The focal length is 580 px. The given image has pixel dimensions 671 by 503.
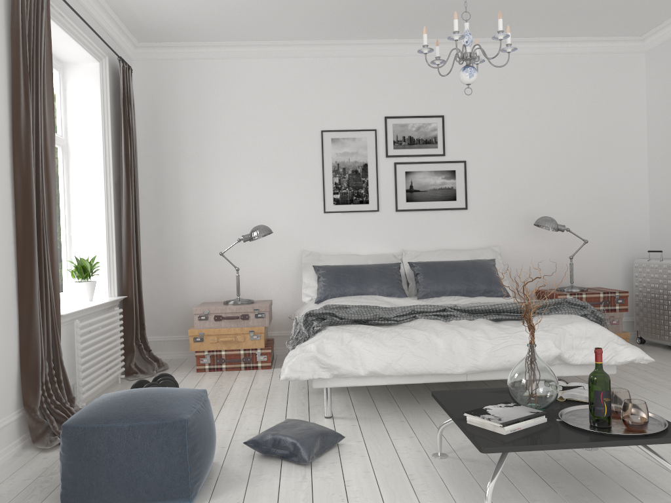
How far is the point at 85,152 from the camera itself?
4.77 metres

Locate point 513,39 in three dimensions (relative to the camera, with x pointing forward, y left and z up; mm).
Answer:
(5720, -1751, 2087)

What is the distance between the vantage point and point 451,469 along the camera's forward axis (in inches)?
105

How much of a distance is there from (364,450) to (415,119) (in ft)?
12.1

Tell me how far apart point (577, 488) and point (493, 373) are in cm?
110

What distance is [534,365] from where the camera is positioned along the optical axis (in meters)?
2.46

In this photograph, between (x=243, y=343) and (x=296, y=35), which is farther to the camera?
(x=296, y=35)

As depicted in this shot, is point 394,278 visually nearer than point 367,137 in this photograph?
Yes

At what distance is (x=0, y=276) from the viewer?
303 centimetres

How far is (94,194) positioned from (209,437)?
116 inches

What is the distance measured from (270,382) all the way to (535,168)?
339cm

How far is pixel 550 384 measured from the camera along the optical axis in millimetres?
2418

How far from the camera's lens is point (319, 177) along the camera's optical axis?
5710 millimetres

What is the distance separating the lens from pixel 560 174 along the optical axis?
585 cm

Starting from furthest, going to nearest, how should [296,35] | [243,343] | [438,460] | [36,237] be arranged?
[296,35] > [243,343] > [36,237] > [438,460]

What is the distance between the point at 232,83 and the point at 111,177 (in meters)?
1.56

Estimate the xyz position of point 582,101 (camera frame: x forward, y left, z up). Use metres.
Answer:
(5.85, -2.49, 1.51)

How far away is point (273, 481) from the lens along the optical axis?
2609mm

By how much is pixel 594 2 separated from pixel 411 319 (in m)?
3.23

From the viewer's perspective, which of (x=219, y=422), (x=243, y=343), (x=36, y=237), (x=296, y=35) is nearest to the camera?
(x=36, y=237)

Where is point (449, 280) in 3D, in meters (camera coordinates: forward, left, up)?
(5.11, -1.01, -0.26)

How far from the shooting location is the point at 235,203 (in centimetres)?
566

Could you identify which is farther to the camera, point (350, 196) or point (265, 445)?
point (350, 196)
